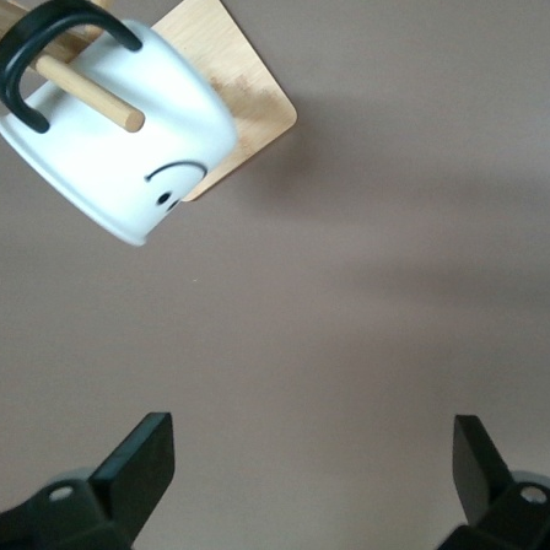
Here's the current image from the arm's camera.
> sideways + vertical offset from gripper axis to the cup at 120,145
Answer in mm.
95 mm to the left, 111 mm up
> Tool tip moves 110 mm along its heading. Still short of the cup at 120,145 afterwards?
no
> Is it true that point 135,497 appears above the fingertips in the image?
no
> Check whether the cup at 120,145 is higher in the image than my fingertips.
yes
